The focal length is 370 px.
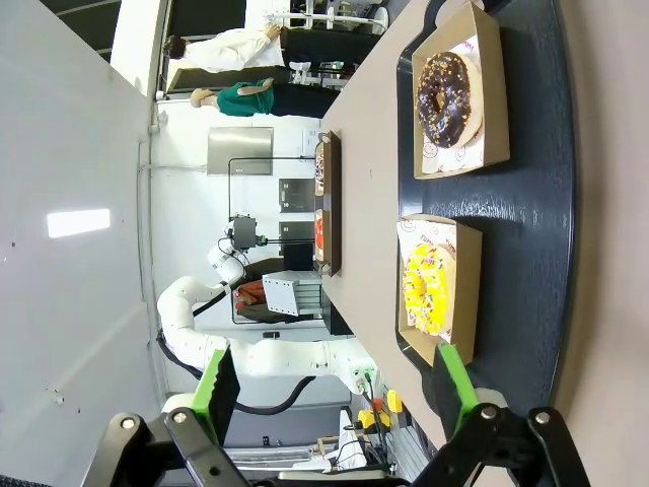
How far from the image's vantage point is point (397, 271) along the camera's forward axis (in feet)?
1.803

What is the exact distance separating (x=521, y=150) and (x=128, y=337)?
155.90 inches

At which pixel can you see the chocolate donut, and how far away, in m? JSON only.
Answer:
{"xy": [446, 96], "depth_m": 0.293}

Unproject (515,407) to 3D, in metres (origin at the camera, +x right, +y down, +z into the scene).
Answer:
(0.156, 0.129, 0.257)

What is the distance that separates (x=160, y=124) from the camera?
4.089 metres

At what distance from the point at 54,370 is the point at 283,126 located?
11.639 feet

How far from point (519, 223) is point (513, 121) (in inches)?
3.22

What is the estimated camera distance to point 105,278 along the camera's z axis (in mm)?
3007

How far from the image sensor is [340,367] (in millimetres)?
1096

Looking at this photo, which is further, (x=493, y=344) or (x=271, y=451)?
(x=271, y=451)

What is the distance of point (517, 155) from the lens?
25.4cm

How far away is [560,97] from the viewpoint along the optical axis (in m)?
0.200

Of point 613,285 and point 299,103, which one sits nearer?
point 613,285

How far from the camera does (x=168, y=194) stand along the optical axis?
164.58 inches

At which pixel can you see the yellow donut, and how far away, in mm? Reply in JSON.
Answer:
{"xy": [426, 287], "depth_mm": 359}

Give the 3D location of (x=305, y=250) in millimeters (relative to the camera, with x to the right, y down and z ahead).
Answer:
(-150, -9, 2722)

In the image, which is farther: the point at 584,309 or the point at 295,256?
the point at 295,256

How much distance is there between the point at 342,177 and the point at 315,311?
1.451 metres

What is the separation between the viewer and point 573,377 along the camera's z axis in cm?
20.0
